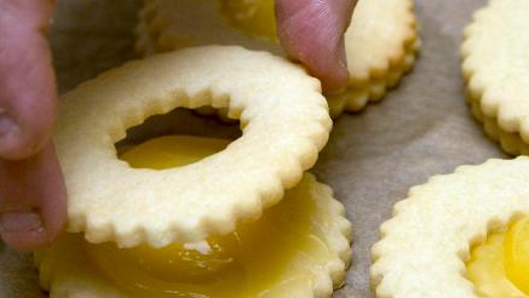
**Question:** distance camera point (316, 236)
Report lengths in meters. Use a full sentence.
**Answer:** In camera coordinates, point (316, 236) has a depth of 0.488 meters.

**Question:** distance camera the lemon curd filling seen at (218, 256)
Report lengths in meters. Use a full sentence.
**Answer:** In camera coordinates, the lemon curd filling seen at (218, 256) has a depth of 0.479 meters.

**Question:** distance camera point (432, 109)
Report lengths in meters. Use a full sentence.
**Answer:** In camera coordinates, point (432, 109) has a depth of 0.537 meters.

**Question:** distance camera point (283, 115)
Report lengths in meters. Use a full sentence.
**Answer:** In camera coordinates, point (283, 115) has a depth of 0.473 meters.

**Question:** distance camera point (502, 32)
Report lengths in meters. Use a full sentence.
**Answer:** In camera coordinates, point (502, 32) has a depth of 0.535 meters.

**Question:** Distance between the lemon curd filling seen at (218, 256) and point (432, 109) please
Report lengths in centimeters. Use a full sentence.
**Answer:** Between the lemon curd filling seen at (218, 256) and point (432, 109), the distance is 8.2 centimeters.

